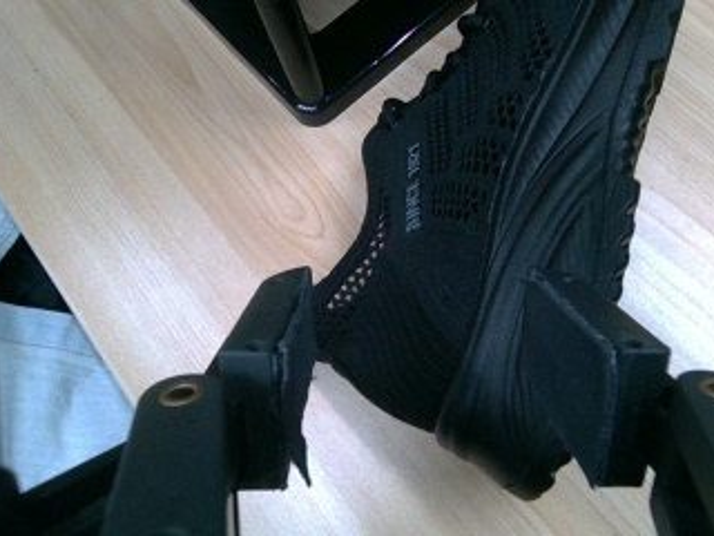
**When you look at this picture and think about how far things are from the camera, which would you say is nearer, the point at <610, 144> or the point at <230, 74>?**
the point at <610, 144>

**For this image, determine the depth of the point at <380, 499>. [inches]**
7.9 in

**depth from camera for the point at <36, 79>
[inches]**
11.5 in

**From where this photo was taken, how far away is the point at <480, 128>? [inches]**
6.3 in

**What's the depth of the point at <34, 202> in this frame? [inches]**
10.6 in

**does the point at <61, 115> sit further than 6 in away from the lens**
yes

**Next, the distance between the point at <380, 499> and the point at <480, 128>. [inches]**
6.0 in

